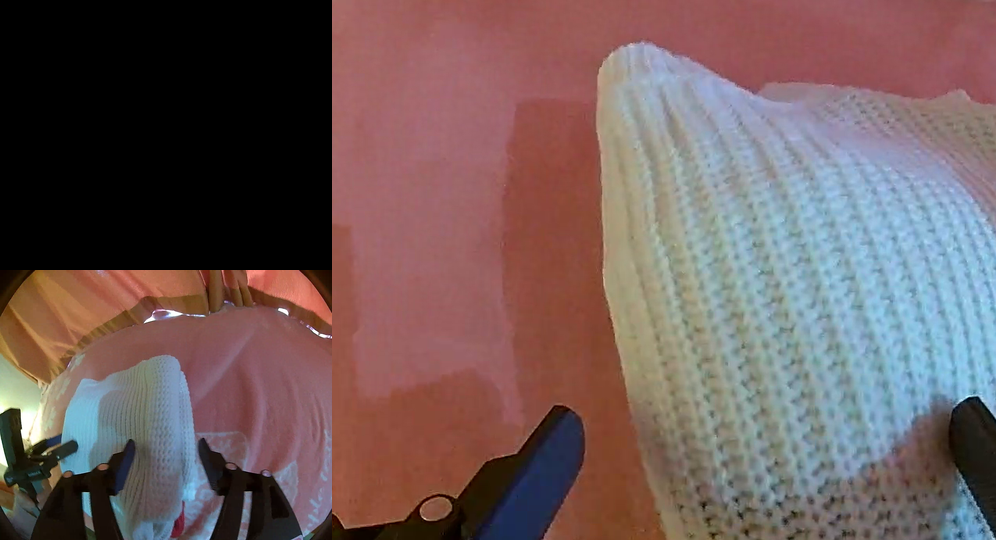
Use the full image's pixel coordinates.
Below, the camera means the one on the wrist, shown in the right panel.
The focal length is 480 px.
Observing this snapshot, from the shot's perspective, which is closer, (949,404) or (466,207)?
(949,404)

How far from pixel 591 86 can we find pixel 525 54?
48mm

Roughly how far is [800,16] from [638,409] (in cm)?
29.0

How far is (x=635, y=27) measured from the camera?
267mm

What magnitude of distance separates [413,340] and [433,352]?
0.40 inches

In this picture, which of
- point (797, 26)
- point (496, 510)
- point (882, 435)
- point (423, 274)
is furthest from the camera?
point (797, 26)

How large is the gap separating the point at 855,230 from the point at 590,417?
101 mm

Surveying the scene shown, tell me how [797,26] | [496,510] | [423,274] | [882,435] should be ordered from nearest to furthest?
[496,510], [882,435], [423,274], [797,26]

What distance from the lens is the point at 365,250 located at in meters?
0.17

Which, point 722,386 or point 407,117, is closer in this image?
point 722,386

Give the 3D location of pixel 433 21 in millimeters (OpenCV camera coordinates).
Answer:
(-152, -149, 250)

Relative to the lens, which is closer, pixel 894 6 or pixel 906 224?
pixel 906 224

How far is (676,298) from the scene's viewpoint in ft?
0.38

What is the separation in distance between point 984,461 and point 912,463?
0.02m

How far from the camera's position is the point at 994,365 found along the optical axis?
11.3cm

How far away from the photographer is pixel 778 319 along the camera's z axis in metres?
0.11

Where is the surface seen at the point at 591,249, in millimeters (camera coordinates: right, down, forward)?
(-28, -8, 185)

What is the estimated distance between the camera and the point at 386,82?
0.22 m

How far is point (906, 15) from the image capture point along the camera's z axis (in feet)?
1.04

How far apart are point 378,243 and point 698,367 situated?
146mm

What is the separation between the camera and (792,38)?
28.0 centimetres

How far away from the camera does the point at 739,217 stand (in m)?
0.12

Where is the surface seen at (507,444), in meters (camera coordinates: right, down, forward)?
(-0.054, 0.057, 0.149)
